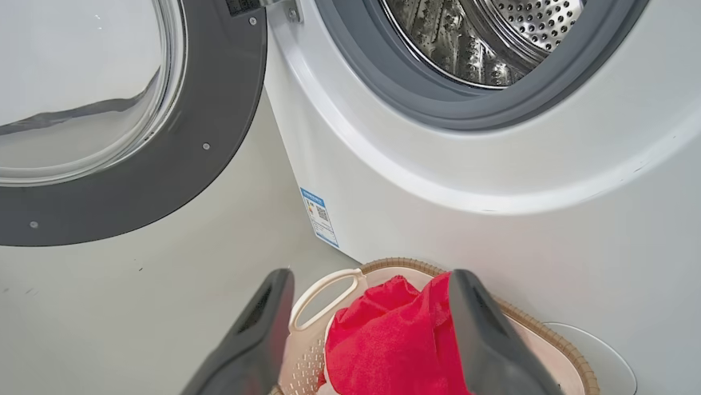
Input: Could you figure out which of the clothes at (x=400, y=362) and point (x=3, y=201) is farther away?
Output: point (x=3, y=201)
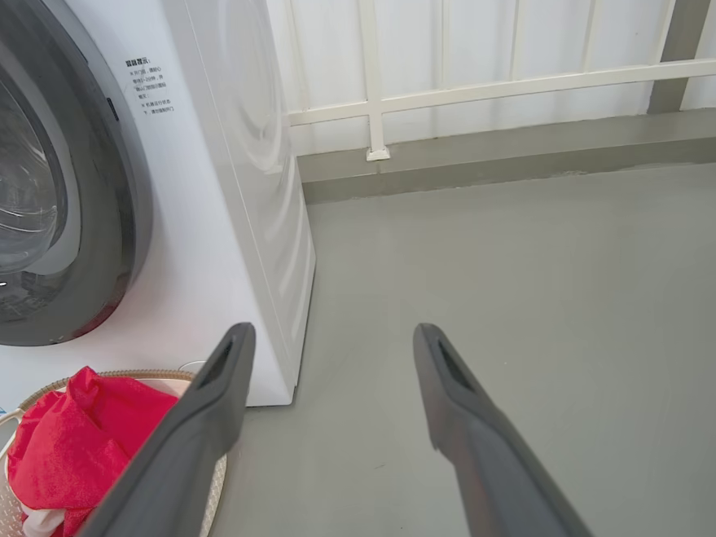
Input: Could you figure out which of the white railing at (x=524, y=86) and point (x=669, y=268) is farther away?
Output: the white railing at (x=524, y=86)
